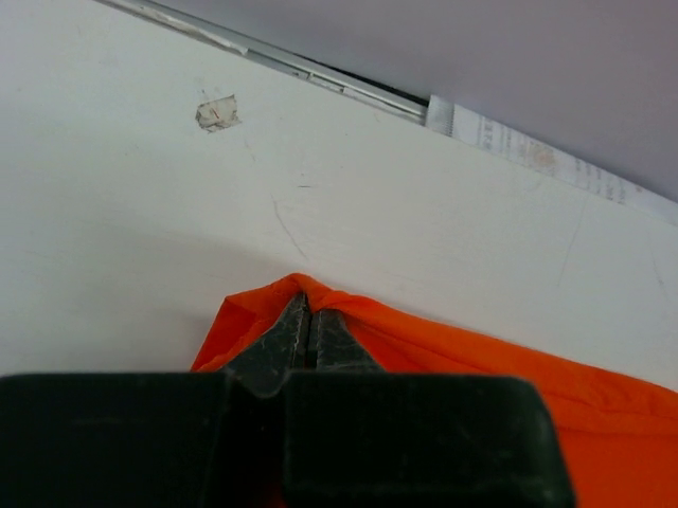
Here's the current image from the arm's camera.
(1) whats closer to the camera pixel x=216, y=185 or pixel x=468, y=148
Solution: pixel x=216, y=185
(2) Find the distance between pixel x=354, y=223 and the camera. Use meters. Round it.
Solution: 0.27m
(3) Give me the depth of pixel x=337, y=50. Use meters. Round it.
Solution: 0.32m
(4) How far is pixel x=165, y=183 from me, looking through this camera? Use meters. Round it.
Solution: 0.23m
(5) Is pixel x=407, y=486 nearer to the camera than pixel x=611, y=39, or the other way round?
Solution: pixel x=407, y=486
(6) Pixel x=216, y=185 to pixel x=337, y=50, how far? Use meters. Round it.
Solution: 0.16m
